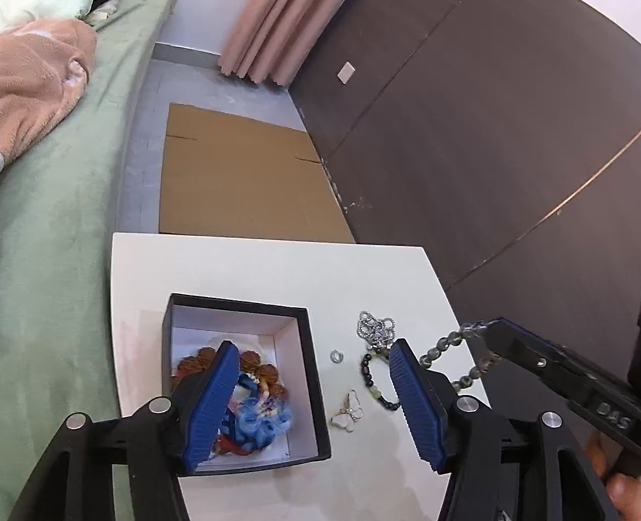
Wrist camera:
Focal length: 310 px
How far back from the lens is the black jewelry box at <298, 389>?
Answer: About 220 millimeters.
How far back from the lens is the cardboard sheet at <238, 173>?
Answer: About 1037 millimeters.
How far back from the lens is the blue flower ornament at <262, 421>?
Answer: About 196 millimeters.
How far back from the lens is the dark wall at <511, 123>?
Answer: About 661 millimeters.
